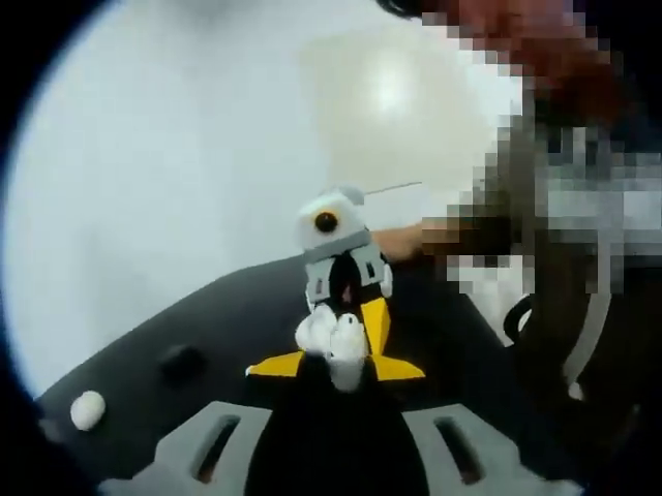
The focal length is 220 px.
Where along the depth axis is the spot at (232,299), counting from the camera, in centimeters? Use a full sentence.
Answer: The spot at (232,299) appears at a camera distance of 40.8 cm.
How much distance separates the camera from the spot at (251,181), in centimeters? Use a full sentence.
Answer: The camera is separated from the spot at (251,181) by 71.1 cm.
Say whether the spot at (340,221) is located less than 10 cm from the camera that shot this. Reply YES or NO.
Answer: NO
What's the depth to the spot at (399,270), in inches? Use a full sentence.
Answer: Looking through the camera, the spot at (399,270) is about 12.9 in away.
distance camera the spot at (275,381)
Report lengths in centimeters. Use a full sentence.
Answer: The distance from the camera to the spot at (275,381) is 7.8 cm.
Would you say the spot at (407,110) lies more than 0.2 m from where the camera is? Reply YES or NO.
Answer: YES
